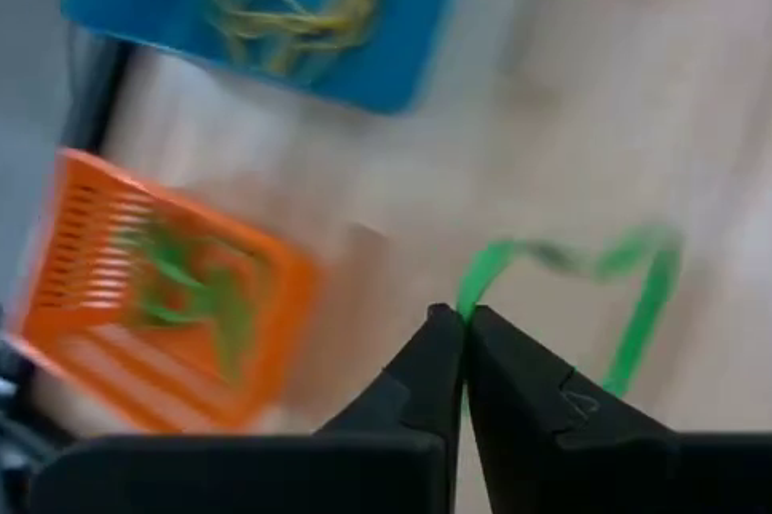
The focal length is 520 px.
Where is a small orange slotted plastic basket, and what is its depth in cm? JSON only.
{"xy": [144, 367], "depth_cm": 28.9}
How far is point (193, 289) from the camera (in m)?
0.303
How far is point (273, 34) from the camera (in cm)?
29.1
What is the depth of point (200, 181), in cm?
31.0
